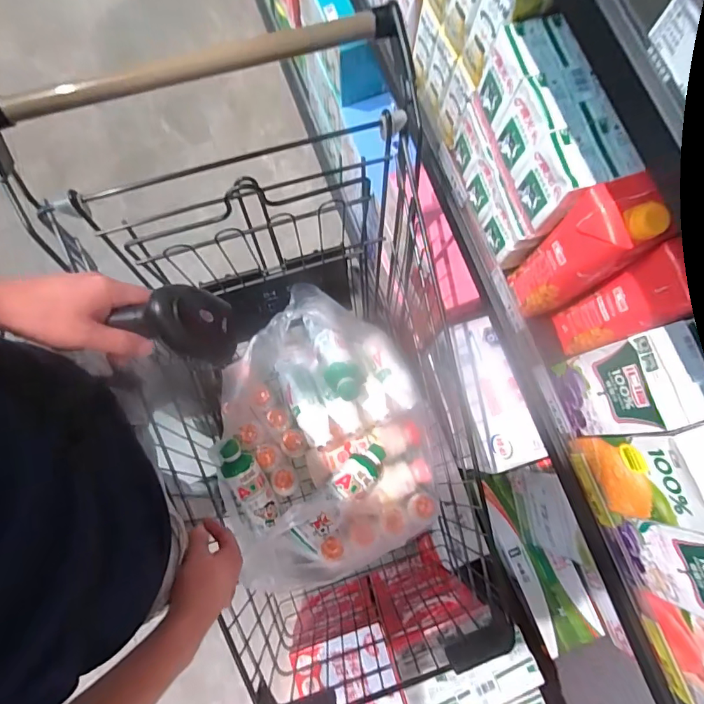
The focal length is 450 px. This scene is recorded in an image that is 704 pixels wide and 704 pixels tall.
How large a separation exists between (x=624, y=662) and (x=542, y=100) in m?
0.96

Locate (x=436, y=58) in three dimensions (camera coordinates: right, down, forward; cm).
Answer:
(11.2, -38.9, 59.5)

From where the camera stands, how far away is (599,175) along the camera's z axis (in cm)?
42.5

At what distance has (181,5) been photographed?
1.75 meters

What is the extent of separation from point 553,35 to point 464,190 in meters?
0.20

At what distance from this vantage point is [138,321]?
0.39 metres

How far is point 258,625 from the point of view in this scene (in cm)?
61.3

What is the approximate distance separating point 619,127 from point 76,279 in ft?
1.70

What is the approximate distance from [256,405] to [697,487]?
24.75 inches

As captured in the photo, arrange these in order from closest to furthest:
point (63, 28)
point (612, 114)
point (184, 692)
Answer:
point (612, 114)
point (184, 692)
point (63, 28)

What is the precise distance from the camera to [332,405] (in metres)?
0.74

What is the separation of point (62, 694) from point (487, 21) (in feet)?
2.34

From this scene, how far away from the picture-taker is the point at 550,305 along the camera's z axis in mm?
559

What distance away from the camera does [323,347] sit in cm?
71.2

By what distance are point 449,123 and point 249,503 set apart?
0.66m

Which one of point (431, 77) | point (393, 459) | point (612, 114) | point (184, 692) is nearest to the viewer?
point (612, 114)

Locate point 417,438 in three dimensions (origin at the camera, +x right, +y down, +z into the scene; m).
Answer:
(0.109, 0.143, 0.741)

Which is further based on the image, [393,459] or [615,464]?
[393,459]

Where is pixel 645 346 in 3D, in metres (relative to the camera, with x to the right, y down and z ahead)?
(0.266, -0.005, 0.408)

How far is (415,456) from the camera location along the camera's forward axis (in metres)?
0.75

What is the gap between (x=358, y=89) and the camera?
0.95 m

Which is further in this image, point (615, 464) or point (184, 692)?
point (184, 692)

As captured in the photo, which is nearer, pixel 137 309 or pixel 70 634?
pixel 70 634
